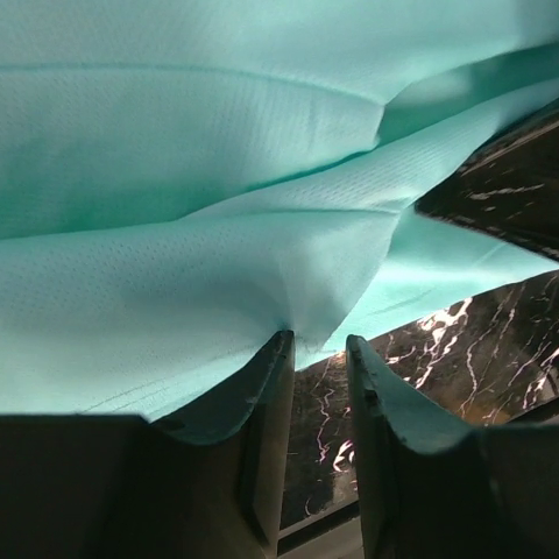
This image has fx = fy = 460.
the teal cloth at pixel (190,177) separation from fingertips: 0.065 metres
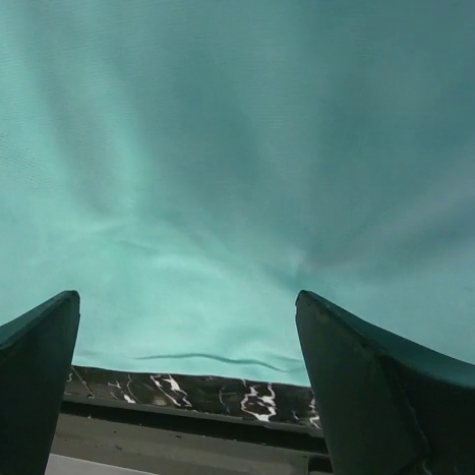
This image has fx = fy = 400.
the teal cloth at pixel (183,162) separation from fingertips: 0.051 metres
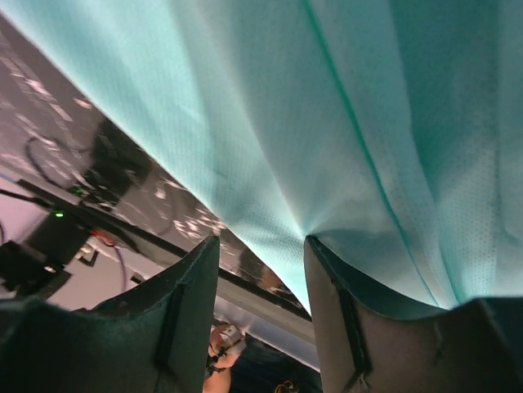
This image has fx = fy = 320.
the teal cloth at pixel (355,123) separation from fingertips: 0.079 metres
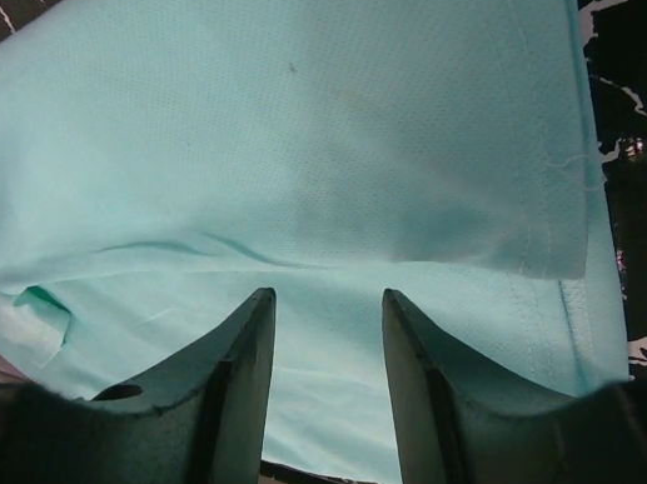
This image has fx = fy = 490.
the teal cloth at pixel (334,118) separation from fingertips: 0.054 metres
